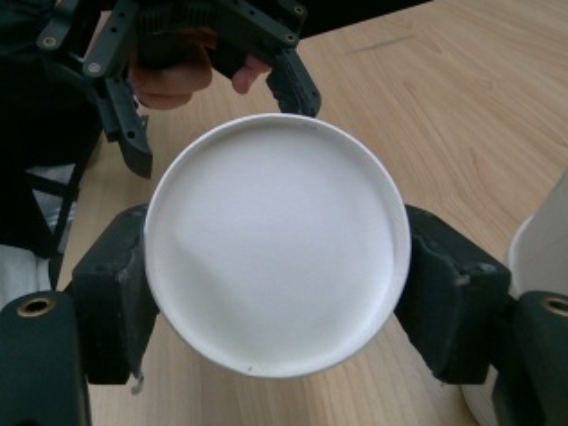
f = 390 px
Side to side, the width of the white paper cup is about 2.1 inches.
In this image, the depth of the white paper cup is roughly 3.3 inches.
